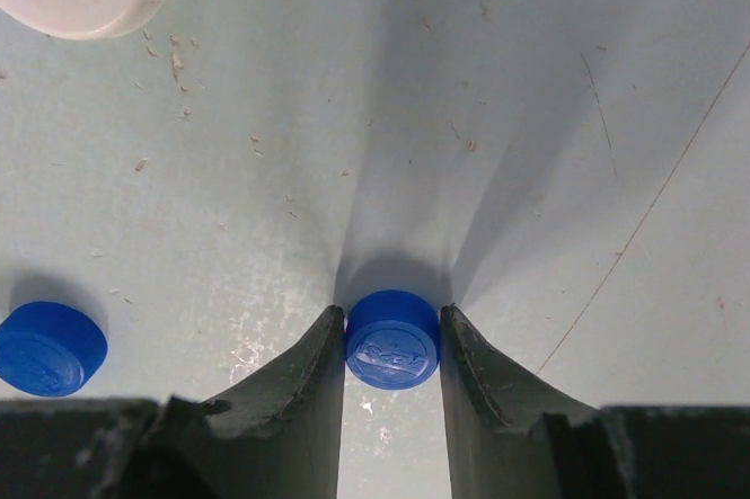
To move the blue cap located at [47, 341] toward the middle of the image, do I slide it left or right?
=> Right
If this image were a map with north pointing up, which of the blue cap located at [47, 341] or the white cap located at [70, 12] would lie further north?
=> The white cap
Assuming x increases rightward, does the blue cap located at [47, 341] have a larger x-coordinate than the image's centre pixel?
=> No
